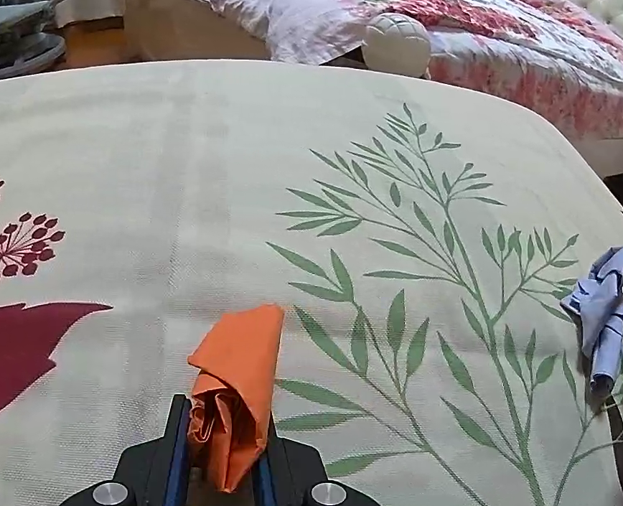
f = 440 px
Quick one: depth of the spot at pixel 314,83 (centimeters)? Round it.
31 centimeters from the camera.
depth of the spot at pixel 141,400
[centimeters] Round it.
About 12 centimeters.
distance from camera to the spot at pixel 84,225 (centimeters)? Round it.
Its depth is about 17 centimeters.
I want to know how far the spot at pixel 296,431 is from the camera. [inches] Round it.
5 inches.
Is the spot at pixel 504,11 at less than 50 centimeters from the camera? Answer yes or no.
No.
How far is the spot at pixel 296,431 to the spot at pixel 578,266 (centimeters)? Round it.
Close to 18 centimeters.
